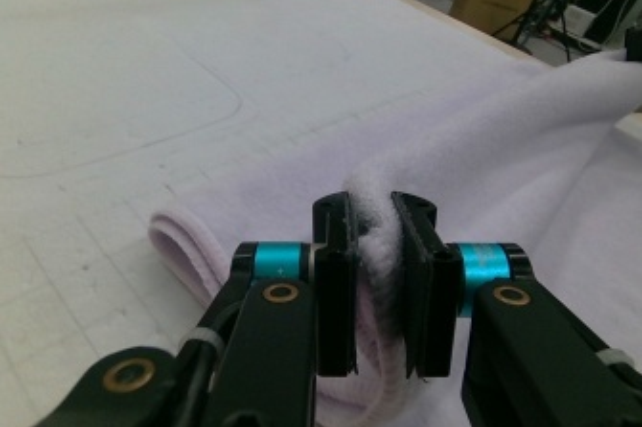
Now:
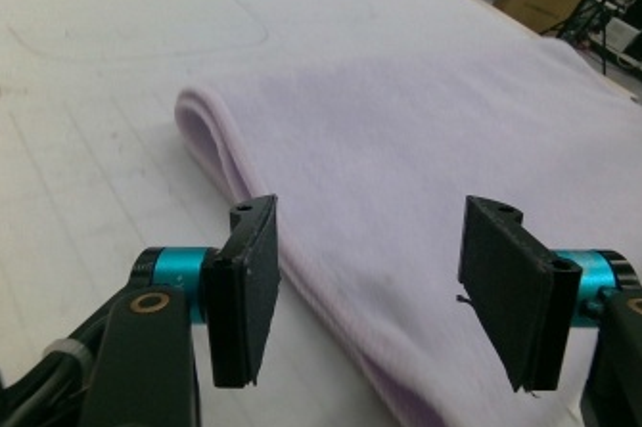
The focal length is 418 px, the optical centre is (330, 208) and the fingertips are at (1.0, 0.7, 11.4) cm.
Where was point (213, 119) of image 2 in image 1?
[196, 247]
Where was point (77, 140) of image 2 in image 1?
[43, 284]
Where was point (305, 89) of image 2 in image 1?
[289, 184]
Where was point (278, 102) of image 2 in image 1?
[263, 209]
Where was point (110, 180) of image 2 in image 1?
[86, 332]
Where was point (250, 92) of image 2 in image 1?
[231, 208]
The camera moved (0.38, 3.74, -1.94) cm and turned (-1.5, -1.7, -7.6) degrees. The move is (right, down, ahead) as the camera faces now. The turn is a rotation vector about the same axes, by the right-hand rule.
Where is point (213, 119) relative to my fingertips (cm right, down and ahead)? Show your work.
In image 1: (196, 247)
Lens distortion: small
Without the rotation = (196, 247) rotated by (1.5, 1.7, 7.6) degrees = (207, 219)
Disparity in y = 219 - 119 = 100 px
Pixels from centre = 219 - 208 = 11 px
Depth = (focal length * move down - pixels from centre * move ahead) / disparity = (418 * 3.74 - 11 * (-1.94)) / 100 = (1563.32 - (-21.34)) / 100 = 1584.66 / 100 = 15.8 cm
Right of the camera = (x - centre x) * depth / focal length = (213 - 330) * 15.8 / 418 = -4.4 cm
Down from the camera = (y - centre y) * depth / focal length = (119 - 208) * 15.8 / 418 = -3.4 cm
Offset = (right, down, depth) - fingertips = (-4.4, -3.4, 15.8) - (1.0, 0.7, 11.4) = (-5.4, -4.1, 4.4) cm
Is that point where the fingertips would close? no
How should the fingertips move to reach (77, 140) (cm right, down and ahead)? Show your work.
In image 1: (43, 284)
Lens distortion: small
Without the rotation = (43, 284) rotated by (1.5, 1.7, 7.6) degrees = (55, 235)
Disparity in y = 235 - 140 = 95 px
Pixels from centre = 235 - 208 = 27 px
Depth = (focal length * move down - pixels from centre * move ahead) / disparity = (418 * 3.74 - 27 * (-1.94)) / 95 = (1563.32 - (-52.38)) / 95 = 1615.7 / 95 = 17.0 cm
Right of the camera = (x - centre x) * depth / focal length = (77 - 330) * 17.0 / 418 = -10.3 cm
Down from the camera = (y - centre y) * depth / focal length = (140 - 208) * 17.0 / 418 = -2.8 cm
Offset = (right, down, depth) - fingertips = (-10.3, -2.8, 17.0) - (1.0, 0.7, 11.4) = (-11.3, -3.5, 5.6) cm
Is that point where the fingertips would close? no
